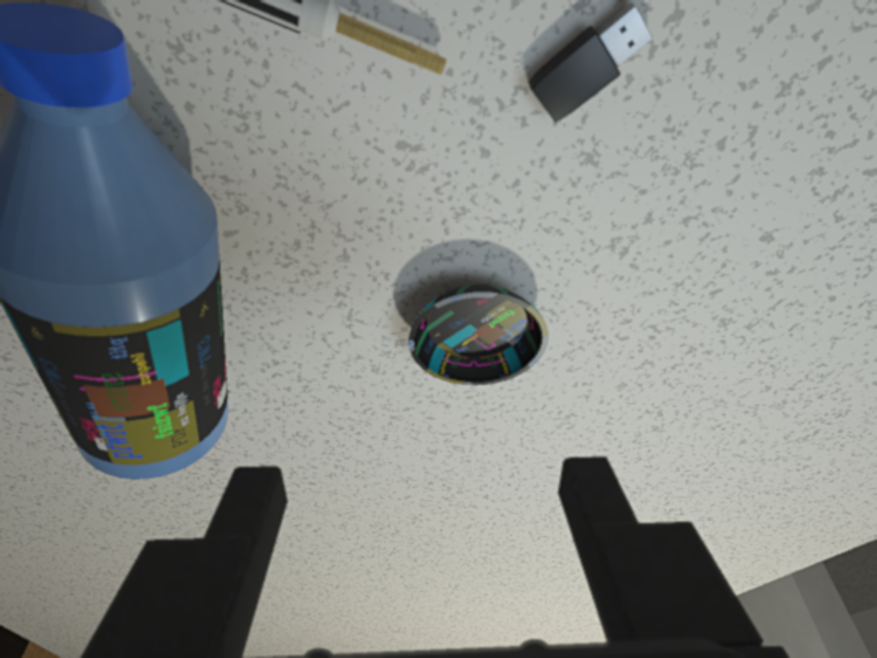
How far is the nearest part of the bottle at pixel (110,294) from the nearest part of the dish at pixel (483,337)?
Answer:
8cm
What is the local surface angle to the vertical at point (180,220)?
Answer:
13°
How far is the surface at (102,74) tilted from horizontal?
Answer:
62°
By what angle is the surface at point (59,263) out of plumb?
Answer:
58°
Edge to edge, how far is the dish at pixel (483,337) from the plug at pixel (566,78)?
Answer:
7cm
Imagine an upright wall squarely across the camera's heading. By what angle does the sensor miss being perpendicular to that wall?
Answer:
47°
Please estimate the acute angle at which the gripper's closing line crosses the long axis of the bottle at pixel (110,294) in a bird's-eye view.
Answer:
75°
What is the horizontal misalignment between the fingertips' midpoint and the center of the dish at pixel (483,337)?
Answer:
6cm
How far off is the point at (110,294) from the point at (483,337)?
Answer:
16cm
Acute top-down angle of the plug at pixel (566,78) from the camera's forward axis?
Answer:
48°
